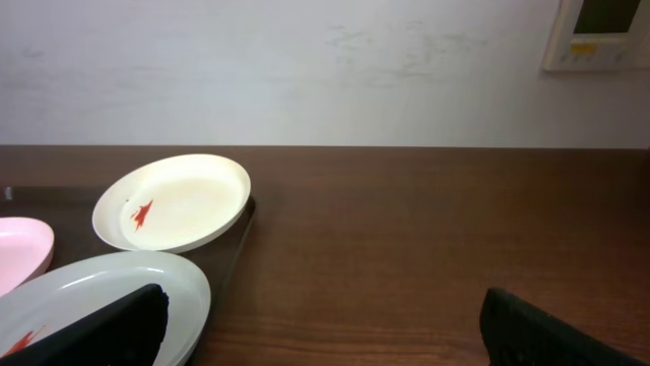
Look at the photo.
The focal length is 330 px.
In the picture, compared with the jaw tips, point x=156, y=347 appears lower.
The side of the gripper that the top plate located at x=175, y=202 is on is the left.
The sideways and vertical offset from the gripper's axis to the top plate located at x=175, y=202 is 8 in left and 5 in down.
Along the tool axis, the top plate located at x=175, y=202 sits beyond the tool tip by 12 in.
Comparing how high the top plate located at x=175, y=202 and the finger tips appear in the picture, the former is higher.
